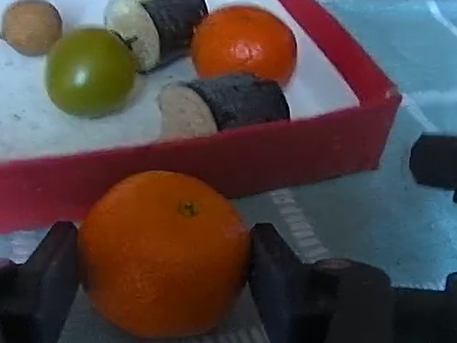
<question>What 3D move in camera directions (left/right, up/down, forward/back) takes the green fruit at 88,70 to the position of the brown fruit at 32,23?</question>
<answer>2.9 cm to the left, 2.1 cm up, 3.7 cm forward</answer>
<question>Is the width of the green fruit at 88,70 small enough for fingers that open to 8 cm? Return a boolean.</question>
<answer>true</answer>
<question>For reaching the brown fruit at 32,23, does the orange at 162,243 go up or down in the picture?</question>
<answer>up</answer>
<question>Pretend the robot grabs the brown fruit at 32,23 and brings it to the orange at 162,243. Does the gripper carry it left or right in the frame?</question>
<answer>right</answer>
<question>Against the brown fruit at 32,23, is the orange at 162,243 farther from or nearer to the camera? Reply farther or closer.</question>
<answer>closer</answer>
